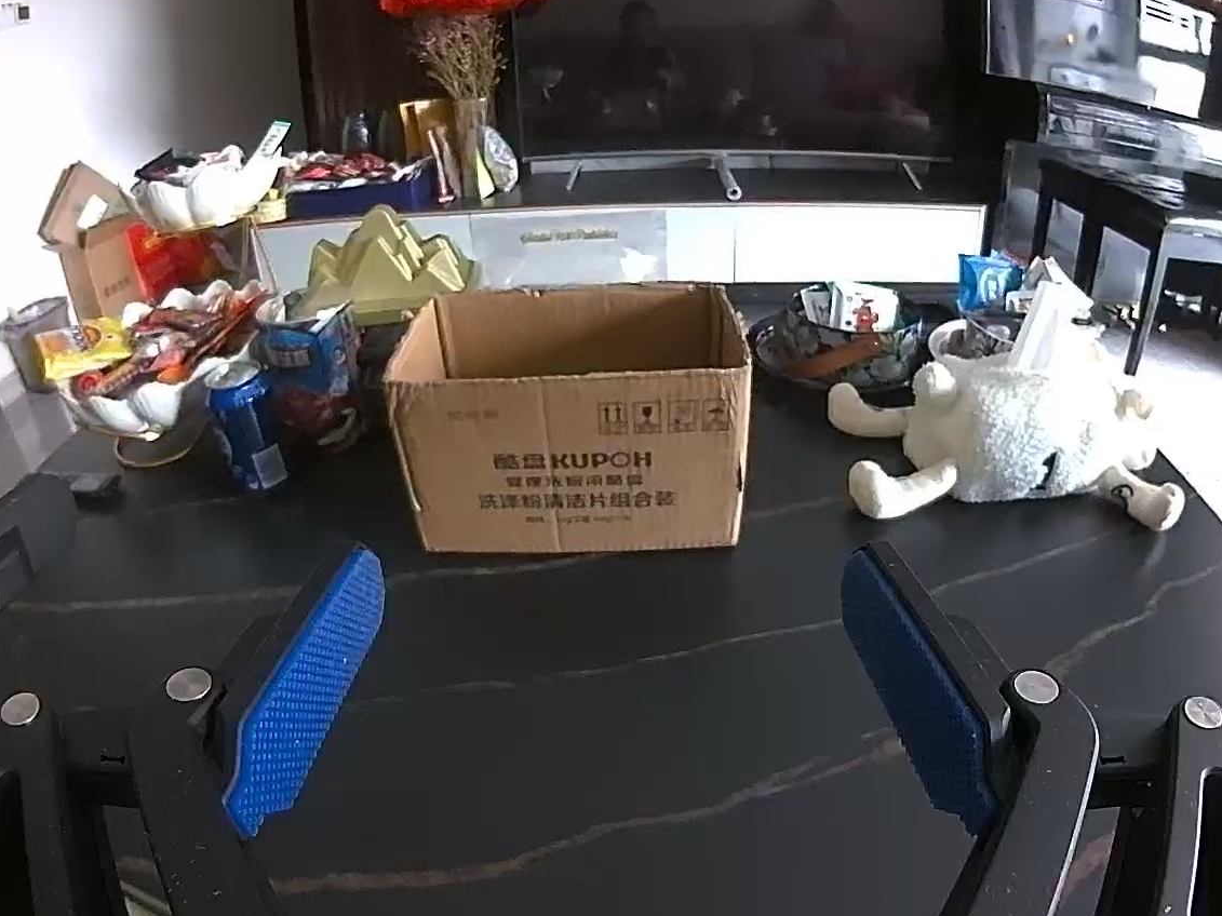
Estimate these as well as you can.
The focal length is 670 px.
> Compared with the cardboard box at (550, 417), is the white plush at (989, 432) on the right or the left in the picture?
right
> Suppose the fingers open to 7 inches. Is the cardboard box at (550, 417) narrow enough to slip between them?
no
